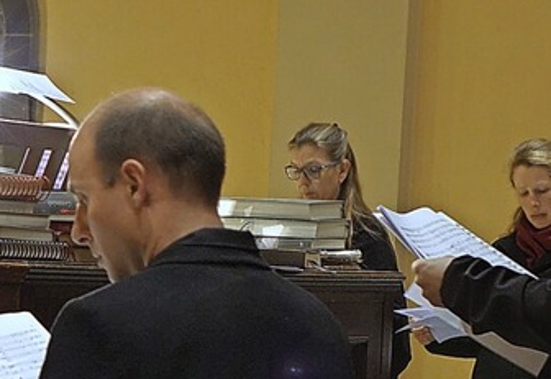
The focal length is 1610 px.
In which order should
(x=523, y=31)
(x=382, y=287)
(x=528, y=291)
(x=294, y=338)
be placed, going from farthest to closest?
1. (x=523, y=31)
2. (x=382, y=287)
3. (x=528, y=291)
4. (x=294, y=338)

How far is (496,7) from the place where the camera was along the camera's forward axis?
688cm

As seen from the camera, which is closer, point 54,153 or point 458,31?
point 54,153

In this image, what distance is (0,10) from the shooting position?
8.43 m

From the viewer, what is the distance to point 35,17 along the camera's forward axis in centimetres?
826

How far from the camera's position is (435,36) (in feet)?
22.9

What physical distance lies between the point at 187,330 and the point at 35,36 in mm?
6490

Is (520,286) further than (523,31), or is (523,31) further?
(523,31)

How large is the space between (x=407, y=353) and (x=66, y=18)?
3510 millimetres

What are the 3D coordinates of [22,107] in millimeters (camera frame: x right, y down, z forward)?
(-1275, -414, 8054)

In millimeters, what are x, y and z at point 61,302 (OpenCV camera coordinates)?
(-357, 189, 2668)

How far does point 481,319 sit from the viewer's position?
9.14ft

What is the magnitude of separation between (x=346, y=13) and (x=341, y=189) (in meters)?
2.32

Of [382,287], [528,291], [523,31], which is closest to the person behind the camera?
[528,291]

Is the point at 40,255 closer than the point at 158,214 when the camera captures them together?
No

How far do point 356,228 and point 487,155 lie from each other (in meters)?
2.30

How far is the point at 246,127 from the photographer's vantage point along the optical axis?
7.34 metres

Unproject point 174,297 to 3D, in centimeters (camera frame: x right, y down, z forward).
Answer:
(-12, 13, 191)

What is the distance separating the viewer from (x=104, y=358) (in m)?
1.85

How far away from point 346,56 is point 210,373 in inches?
204

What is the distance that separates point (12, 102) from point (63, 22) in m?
0.68

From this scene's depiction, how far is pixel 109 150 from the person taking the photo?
79.5 inches

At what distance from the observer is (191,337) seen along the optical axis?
6.19 feet
